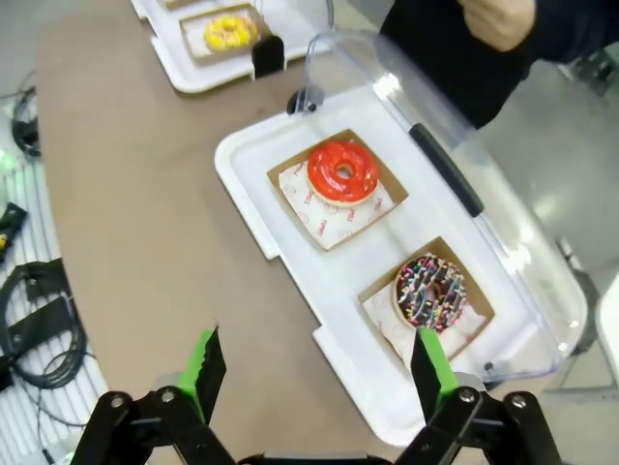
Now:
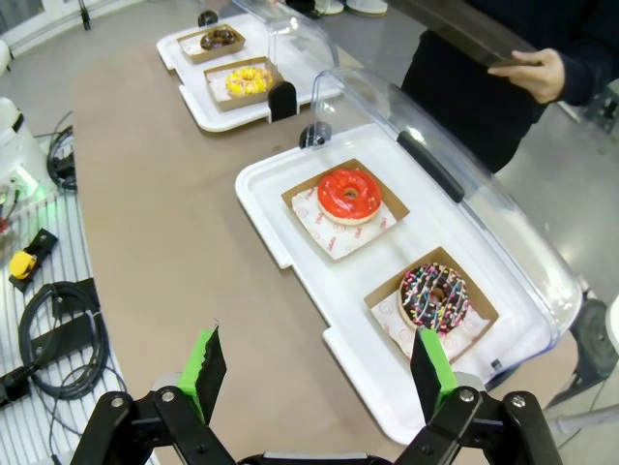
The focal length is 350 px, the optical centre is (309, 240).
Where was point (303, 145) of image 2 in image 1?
[291, 111]
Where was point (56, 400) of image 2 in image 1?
[40, 390]
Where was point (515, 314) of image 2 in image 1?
[510, 310]
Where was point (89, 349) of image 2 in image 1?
[67, 334]
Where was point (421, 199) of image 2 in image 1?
[419, 176]
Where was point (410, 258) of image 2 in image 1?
[407, 247]
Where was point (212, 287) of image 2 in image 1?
[192, 278]
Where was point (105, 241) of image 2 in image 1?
[74, 226]
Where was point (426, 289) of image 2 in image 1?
[423, 285]
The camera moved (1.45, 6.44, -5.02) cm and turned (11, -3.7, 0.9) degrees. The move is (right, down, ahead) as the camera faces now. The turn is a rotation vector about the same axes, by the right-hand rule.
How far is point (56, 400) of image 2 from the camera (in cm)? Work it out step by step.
Same point in image 1: (40, 390)
Lens distortion: too large to triangulate
Estimated depth ≈ 46.3 cm
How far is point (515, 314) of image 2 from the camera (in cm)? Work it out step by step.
Same point in image 1: (510, 310)
Lens distortion: too large to triangulate
Estimated depth ≈ 44.6 cm
